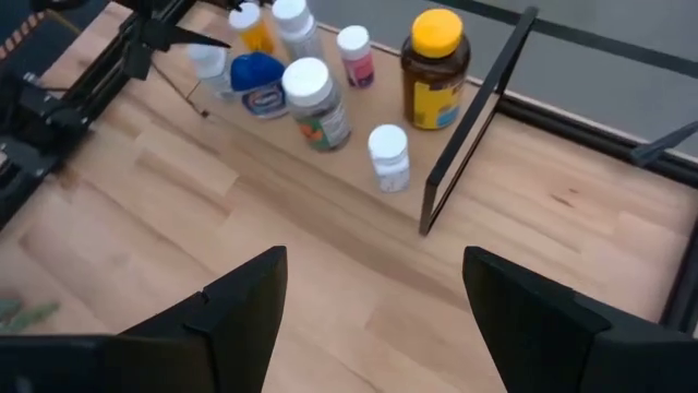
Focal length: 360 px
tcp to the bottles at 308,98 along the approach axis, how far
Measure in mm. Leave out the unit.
282
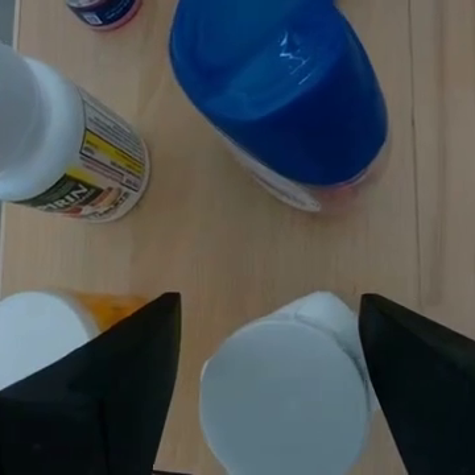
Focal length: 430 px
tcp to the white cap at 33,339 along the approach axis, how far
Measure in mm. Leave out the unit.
15
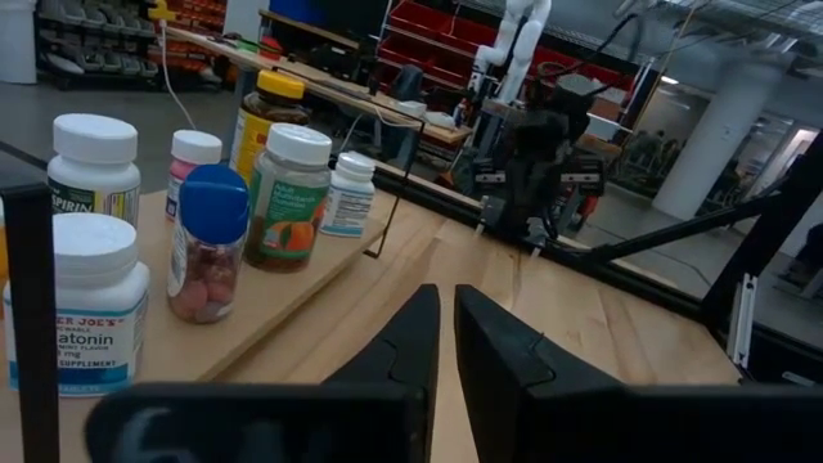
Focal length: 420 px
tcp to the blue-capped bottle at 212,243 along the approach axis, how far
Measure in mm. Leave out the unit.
133
